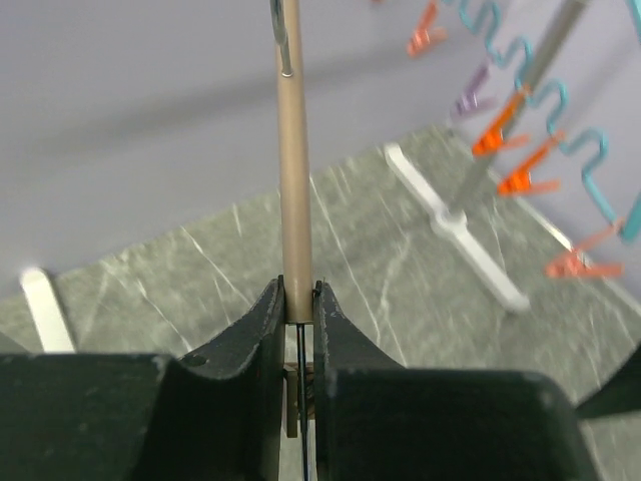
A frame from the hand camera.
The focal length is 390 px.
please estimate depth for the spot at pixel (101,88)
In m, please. It's roughly 0.398 m from the lens.
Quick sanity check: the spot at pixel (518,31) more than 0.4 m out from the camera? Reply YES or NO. YES.
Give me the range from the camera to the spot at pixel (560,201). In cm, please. Around 74.8 cm.
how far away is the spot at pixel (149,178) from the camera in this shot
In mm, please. Close to 517 mm.
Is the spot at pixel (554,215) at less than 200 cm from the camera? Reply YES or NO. YES.
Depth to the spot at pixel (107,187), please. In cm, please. Depth: 49.1 cm.
